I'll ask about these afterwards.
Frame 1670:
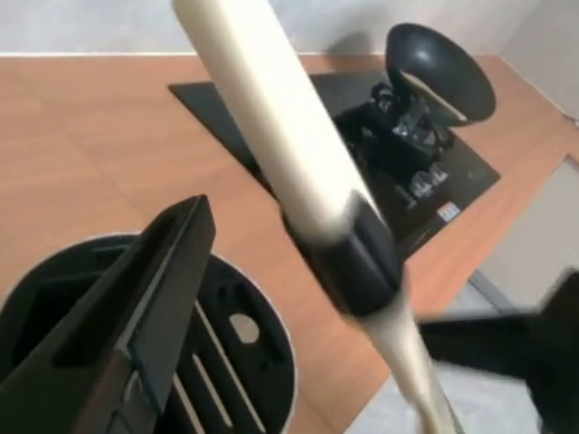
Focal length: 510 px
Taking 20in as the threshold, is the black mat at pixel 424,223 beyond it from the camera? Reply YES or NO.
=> YES.
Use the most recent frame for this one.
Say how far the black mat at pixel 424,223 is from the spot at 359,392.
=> Looks like 11.9in.
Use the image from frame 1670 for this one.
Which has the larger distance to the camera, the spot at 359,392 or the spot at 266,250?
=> Probably the spot at 266,250.
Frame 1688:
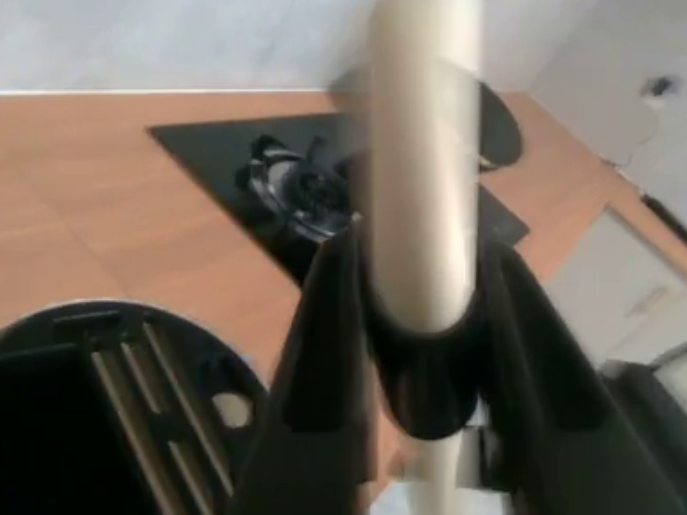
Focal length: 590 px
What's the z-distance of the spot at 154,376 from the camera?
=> Somewhere near 10.4in.
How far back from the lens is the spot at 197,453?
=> 9.7in from the camera.
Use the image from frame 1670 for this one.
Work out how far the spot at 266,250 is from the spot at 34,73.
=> I'd say 13.3in.
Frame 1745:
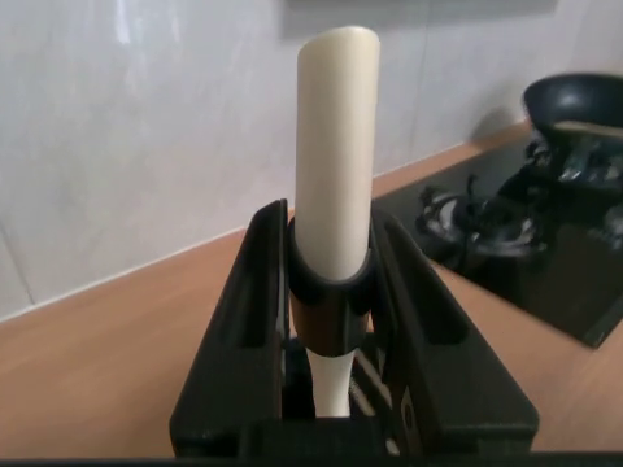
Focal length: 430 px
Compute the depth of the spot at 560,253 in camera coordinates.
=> Estimated at 22.9in.
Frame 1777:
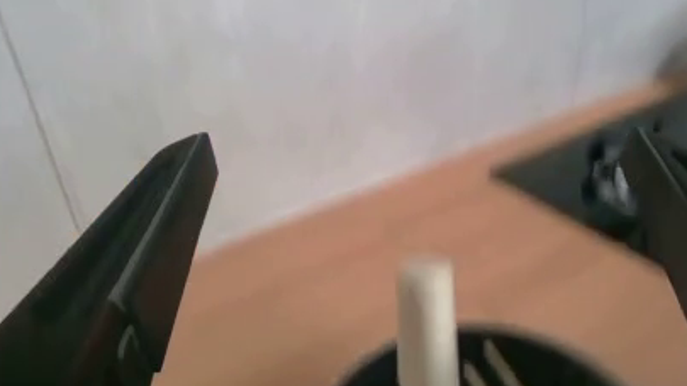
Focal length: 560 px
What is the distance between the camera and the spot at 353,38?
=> I'd say 25.6in.
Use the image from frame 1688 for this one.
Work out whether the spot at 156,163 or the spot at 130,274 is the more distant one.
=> The spot at 156,163, I'd say.
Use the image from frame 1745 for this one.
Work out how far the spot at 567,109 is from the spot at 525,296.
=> About 22.0in apart.
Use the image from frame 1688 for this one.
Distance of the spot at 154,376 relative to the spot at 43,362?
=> approx 1.8in
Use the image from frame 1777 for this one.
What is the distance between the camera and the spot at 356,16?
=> 25.1in or so.
